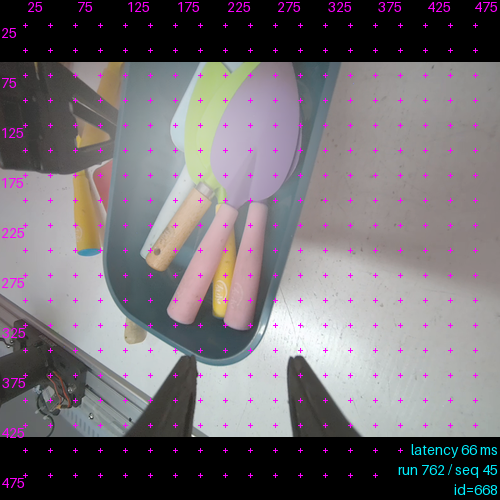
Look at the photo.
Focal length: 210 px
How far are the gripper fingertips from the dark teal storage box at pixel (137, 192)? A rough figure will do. roughly 0.19 metres
